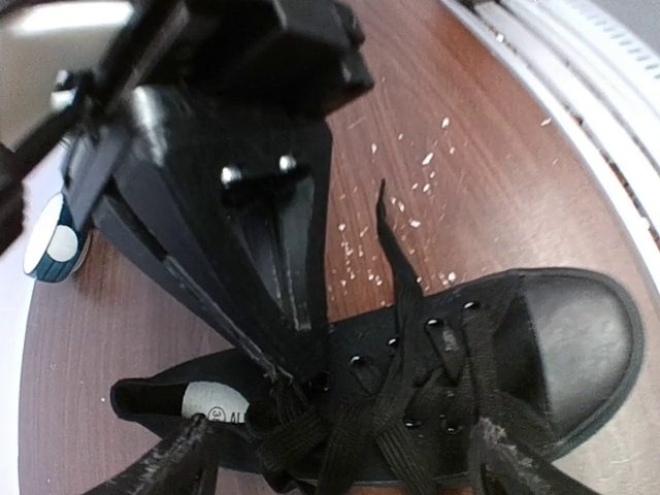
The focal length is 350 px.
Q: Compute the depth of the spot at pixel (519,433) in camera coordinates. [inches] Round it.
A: The depth is 4 in.
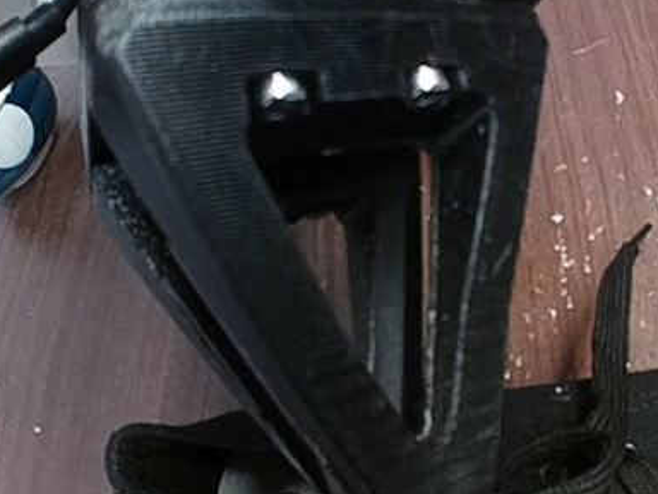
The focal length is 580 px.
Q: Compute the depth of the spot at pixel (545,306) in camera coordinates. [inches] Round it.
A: The depth is 7 in.
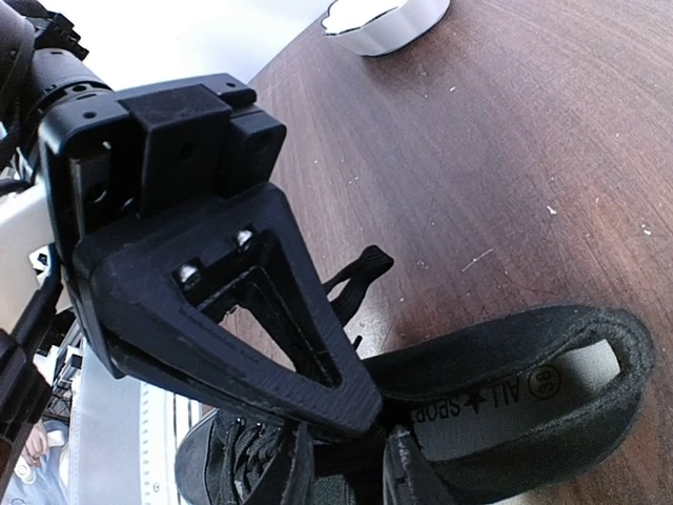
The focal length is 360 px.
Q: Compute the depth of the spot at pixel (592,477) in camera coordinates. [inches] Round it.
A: The depth is 4 in.
